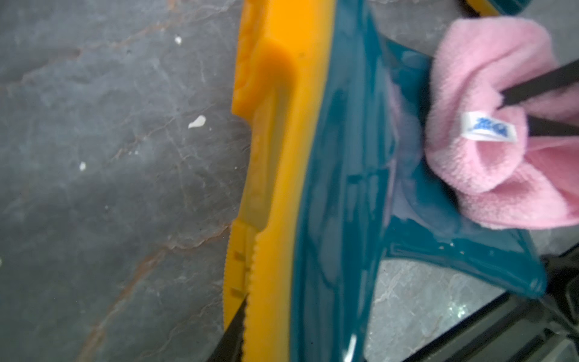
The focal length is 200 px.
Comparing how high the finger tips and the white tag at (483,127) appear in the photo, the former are lower.
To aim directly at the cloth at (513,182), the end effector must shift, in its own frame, up.
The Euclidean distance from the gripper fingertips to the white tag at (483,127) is 15 centimetres.
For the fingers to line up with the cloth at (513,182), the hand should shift 14 centimetres right.
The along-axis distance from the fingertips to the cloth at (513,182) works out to 5 centimetres.
